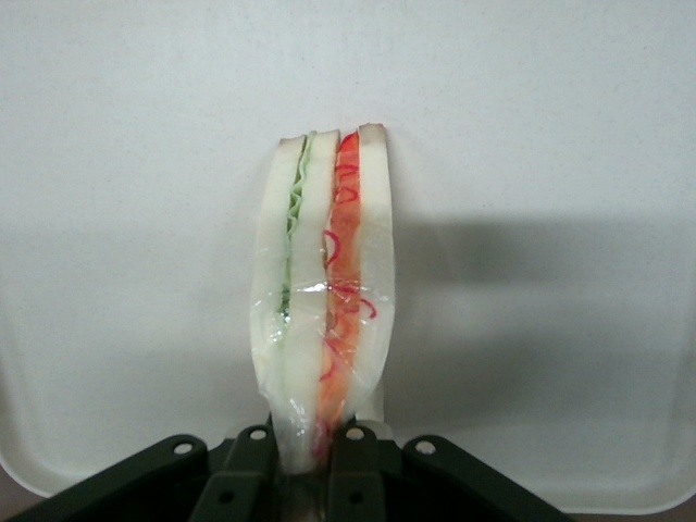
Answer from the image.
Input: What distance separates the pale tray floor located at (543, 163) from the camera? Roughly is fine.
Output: 182 millimetres
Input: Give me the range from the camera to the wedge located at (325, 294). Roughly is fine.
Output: 147 millimetres
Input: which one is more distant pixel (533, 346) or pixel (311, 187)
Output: Pixel (533, 346)
